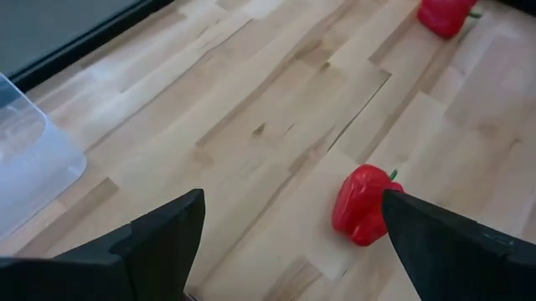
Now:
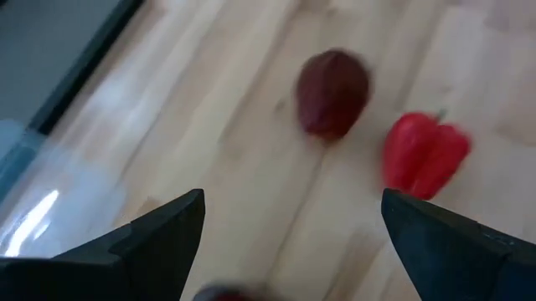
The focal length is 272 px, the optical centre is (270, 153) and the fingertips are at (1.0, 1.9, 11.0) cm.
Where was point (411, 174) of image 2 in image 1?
[354, 220]
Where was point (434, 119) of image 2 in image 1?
[387, 175]
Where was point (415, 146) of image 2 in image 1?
[364, 196]
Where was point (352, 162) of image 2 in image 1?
[307, 200]
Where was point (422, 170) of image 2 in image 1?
[364, 219]
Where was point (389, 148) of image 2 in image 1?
[342, 193]
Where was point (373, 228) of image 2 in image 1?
[311, 261]
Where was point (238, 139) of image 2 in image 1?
[213, 149]
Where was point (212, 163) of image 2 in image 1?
[182, 163]
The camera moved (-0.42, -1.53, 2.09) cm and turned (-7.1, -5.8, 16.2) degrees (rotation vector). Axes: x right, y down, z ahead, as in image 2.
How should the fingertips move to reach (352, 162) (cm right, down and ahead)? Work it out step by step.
In image 1: (307, 200)
Lens distortion: small, but the parallax is too slight for a reliable depth
Estimated depth ≈ 28.7 cm
Right of the camera = (x - centre x) * depth / focal length = (352 - 270) * 28.7 / 272 = 8.7 cm
Down from the camera = (y - centre y) * depth / focal length = (162 - 153) * 28.7 / 272 = 0.9 cm
From the fingertips = (right, down, depth) - fingertips = (8.7, 0.9, 28.7) - (1.0, 1.9, 11.0) = (7.7, -1.0, 17.7) cm
Between the fingers? no
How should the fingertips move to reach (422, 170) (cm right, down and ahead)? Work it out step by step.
In image 1: (364, 219)
Lens distortion: small
Corrected for the turn = (364, 219) rotated by (7.1, 5.8, -16.2) degrees = (404, 153)
Disparity in x = 404 - 422 = -18 px
Pixels from centre = 404 - 270 = 134 px
Depth = (focal length * move right - pixels from centre * move ahead) / disparity = (272 * (-0.42) - 134 * 2.09) / (-18) = (-114.24 - 280.06) / (-18) = -394.3 / (-18) = 21.9 cm
Right of the camera ≈ 12.4 cm
Down from the camera ≈ 1.4 cm
From the fingertips = (right, down, depth) - fingertips = (12.4, 1.4, 21.9) - (1.0, 1.9, 11.0) = (11.4, -0.5, 10.9) cm
Between the fingers? no
